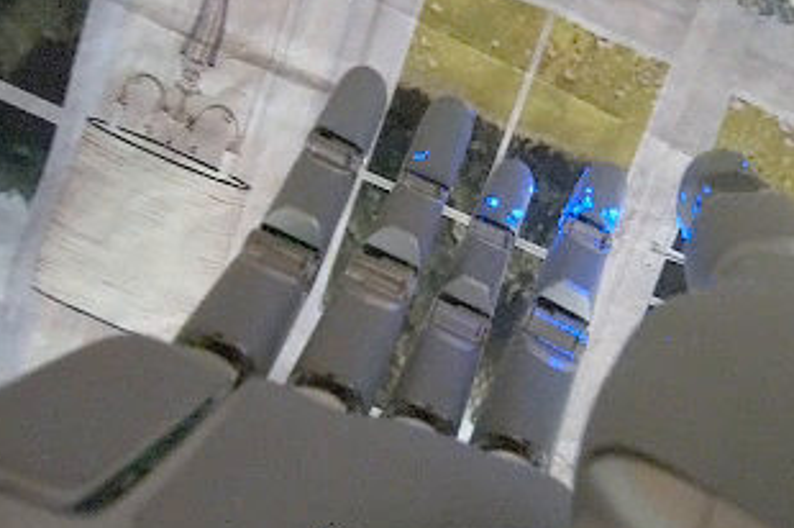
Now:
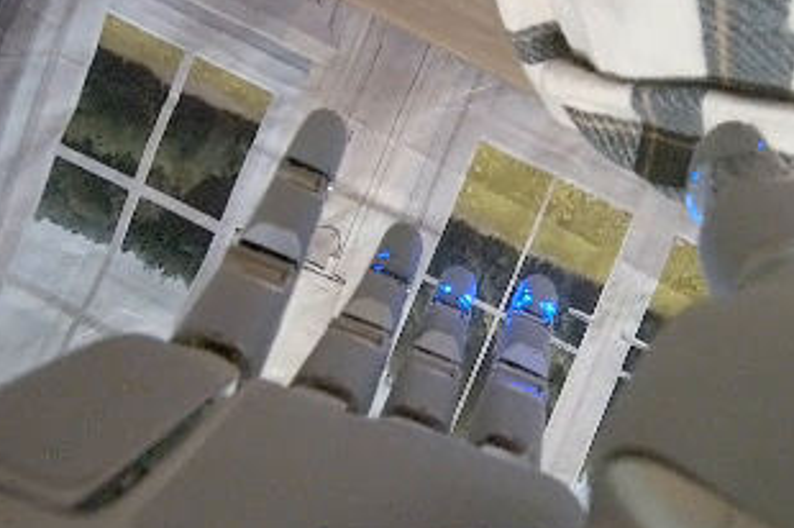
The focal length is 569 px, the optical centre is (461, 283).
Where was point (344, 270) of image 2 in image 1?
[247, 170]
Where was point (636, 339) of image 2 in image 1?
[673, 251]
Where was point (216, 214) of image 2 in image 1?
[56, 97]
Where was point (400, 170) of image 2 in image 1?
[319, 14]
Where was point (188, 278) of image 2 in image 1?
[27, 194]
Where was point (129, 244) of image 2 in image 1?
out of view
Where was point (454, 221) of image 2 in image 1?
[404, 90]
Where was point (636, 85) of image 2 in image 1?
out of view
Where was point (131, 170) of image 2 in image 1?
out of view
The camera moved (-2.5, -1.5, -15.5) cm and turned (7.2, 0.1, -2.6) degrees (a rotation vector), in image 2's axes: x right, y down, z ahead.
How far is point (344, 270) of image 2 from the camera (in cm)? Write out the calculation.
Match in image 1: (247, 170)
Lens distortion: small, but non-square pixels can throw off triangulation
Estimated depth ≈ 51.3 cm
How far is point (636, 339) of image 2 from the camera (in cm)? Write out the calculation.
Match in image 1: (673, 251)
Lens distortion: small
Without the rotation = (673, 251) rotated by (-7.2, -0.1, 2.6) degrees = (672, 332)
Parallax in x = 672 - 636 = 36 px
Pixels from centre = 672 - 461 = 211 px
Depth = (focal length × move right - pixels from centre × move ahead) / parallax = (569 × (-2.5) - 211 × (-15.5)) / 36 = (-1422.5 - (-3270.5)) / 36 = 1848 / 36 = 51.3 cm
